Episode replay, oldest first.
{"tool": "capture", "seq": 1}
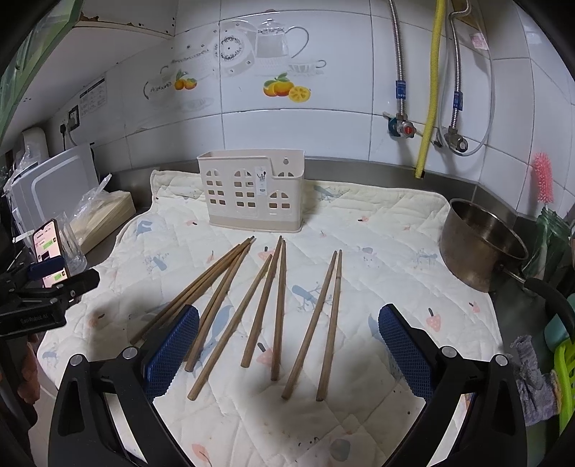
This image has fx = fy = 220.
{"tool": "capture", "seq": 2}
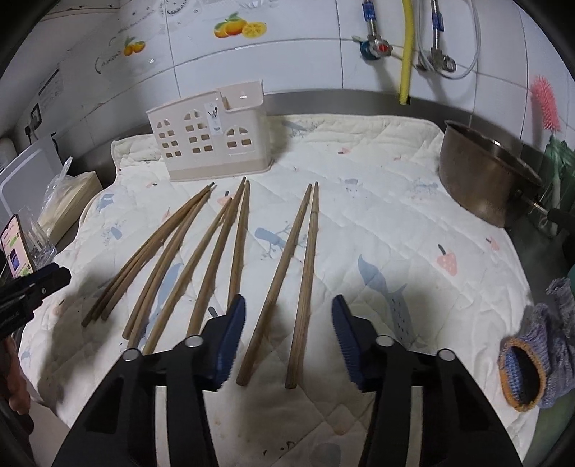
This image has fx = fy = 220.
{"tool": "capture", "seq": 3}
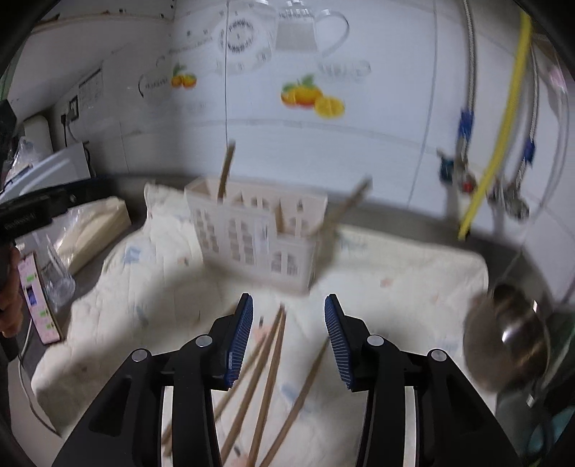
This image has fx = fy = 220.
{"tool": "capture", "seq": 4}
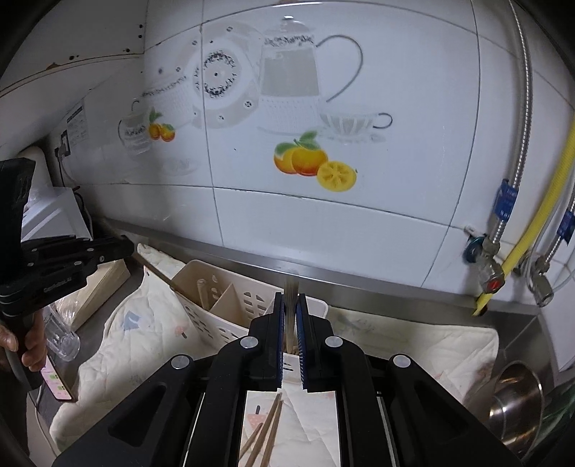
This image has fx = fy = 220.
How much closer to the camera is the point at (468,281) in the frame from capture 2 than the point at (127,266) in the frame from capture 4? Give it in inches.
12.7 inches
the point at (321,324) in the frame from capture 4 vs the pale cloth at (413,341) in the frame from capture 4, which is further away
the pale cloth at (413,341) in the frame from capture 4
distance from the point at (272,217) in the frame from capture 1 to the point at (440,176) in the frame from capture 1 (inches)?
~15.5 inches
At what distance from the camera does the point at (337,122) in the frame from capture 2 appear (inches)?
~14.1 inches
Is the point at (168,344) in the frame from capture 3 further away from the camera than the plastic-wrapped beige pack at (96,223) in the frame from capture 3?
no
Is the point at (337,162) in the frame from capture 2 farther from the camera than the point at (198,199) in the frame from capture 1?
no
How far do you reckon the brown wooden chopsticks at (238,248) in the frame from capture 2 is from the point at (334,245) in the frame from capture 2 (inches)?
~3.6 inches
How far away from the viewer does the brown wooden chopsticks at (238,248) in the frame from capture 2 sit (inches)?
~8.3 inches
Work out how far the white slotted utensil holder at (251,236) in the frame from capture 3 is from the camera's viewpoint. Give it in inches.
~11.0 inches
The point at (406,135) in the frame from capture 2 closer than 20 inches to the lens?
yes
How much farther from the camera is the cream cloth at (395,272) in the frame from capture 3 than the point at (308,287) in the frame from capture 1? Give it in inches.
2.4 inches
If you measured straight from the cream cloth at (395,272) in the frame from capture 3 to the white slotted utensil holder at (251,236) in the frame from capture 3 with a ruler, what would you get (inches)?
~10.1 inches
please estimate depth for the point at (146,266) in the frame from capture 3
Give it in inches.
~14.0 inches
